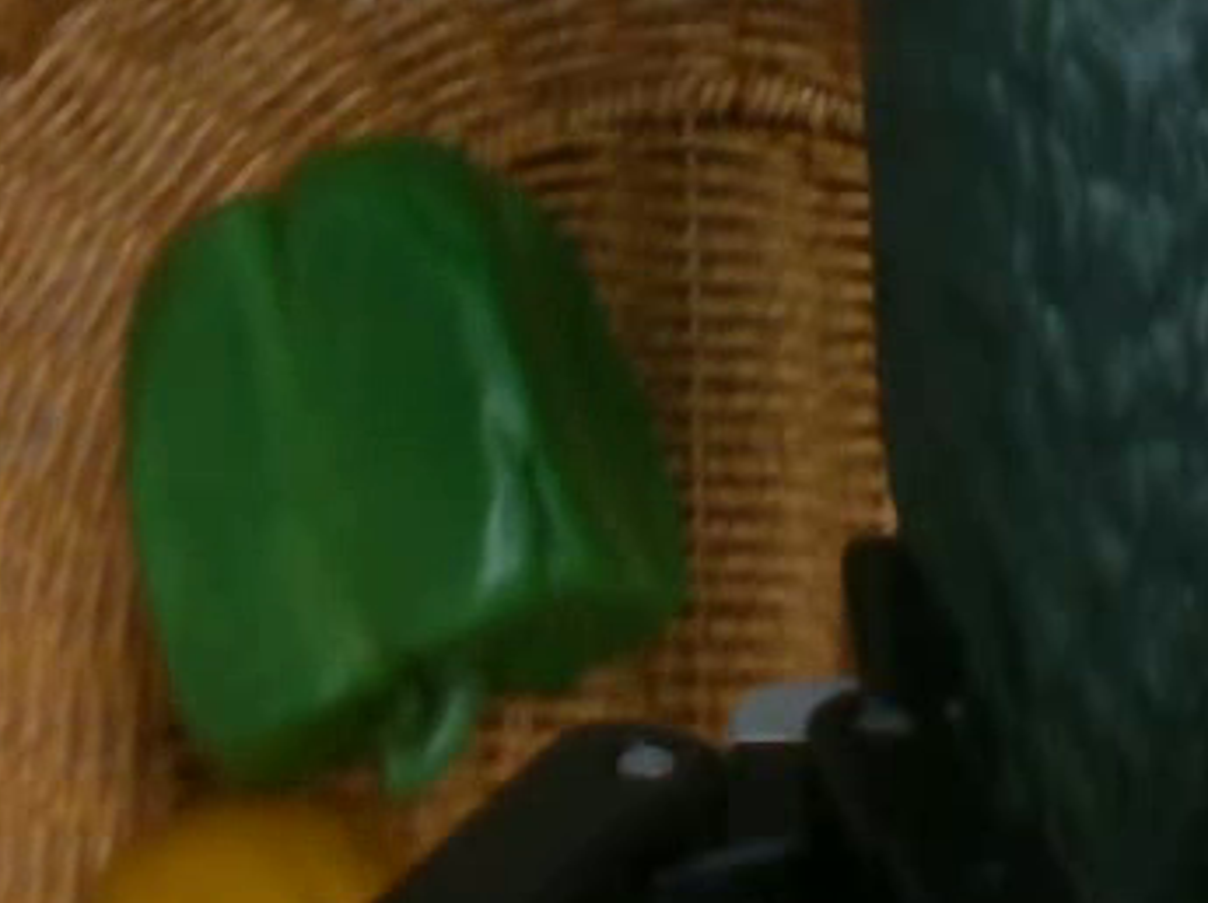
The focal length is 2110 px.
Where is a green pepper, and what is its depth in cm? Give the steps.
Pixel: (397, 449)
Edges: (237, 196), (486, 713)
Span in pixels = sqrt((486 - 237)^2 + (713 - 196)^2) = 574 px
True span ≈ 8.1 cm
Distance = focal length * true span / span in pixels = 2110 * 8.1 / 574 = 29.8 cm
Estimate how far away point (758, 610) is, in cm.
33.4
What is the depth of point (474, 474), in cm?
27.8
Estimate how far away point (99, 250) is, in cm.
34.0
